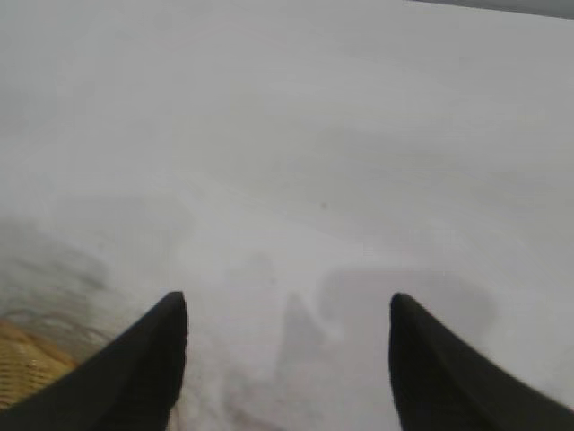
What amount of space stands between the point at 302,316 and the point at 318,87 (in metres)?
0.139

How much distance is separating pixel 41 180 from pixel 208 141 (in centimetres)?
11.8

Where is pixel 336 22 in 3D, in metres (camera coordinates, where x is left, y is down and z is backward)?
(-0.030, -0.118, -0.298)

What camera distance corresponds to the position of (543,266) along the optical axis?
0.738 ft

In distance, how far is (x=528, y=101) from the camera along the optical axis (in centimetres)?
25.4

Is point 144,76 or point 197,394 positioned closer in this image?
point 197,394

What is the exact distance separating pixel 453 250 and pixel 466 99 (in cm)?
8.8

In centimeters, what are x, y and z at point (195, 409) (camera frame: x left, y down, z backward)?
(4.8, 10.5, -23.9)

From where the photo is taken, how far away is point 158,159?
0.964ft

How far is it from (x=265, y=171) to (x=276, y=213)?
0.028 meters

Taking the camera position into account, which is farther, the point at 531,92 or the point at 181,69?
the point at 181,69

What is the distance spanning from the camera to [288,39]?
30.3 cm

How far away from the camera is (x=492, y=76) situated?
0.862 feet

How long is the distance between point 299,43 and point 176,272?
6.45 inches

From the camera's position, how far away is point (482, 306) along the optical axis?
0.738 feet

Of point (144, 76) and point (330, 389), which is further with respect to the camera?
point (144, 76)

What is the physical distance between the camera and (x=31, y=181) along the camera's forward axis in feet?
1.017

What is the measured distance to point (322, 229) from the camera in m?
0.255

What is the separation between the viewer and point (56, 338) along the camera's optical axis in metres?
0.270

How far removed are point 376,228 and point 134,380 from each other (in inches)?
7.13

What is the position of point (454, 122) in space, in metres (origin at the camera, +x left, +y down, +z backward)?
(-0.092, -0.047, -0.259)
